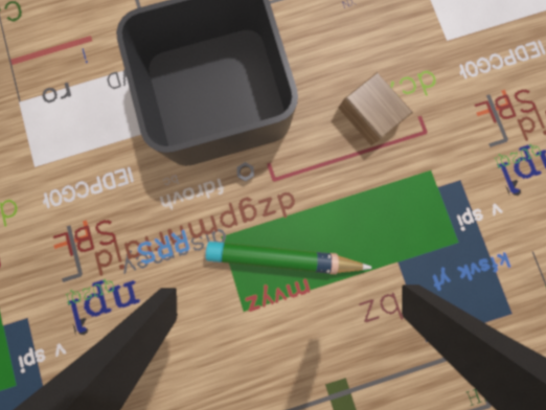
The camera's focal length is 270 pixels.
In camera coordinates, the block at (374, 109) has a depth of 8in.
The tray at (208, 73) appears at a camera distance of 9in.
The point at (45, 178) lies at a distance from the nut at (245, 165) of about 6in.
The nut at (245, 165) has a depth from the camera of 8in.
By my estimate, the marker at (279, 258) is 8in from the camera.
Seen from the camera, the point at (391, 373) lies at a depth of 8in.
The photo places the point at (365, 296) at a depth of 9in.
